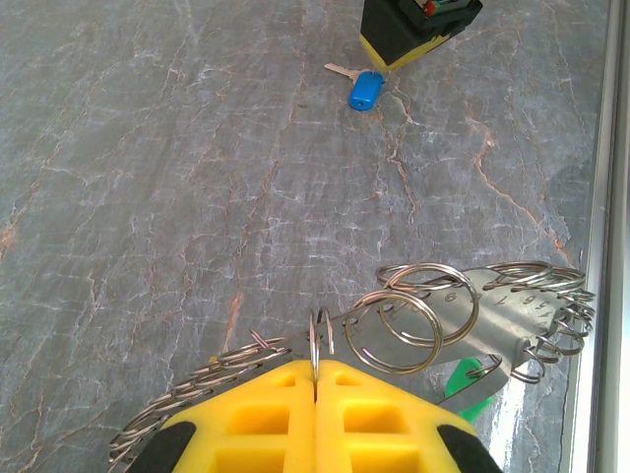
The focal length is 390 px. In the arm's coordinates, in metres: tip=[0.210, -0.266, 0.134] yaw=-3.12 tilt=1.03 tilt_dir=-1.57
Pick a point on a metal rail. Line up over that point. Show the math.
Metal rail: at (615, 197)
Going straight down, the gripper lands at: (311, 436)
Error right in the image ≈ 0.221 m
Error up in the image ≈ 0.154 m
Image right, in the arm's axes = (cos(yaw), sin(yaw)) = (cos(-3.12), sin(-3.12)) = (-1.000, -0.022)
Image up, in the arm's axes = (-sin(yaw), cos(yaw)) = (0.022, -1.000)
Move = error right × image right + error up × image up = 0.221 × (-1.000, -0.022) + 0.154 × (0.022, -1.000) = (-0.218, -0.159) m
Target = tip + move = (0.210, -0.266) + (-0.218, -0.159) = (-0.008, -0.425) m
Distance to move = √((-0.218)² + (-0.159)²) = 0.270 m
Already lined up (within 0.02 m)? 0.270 ≥ 0.02, so no
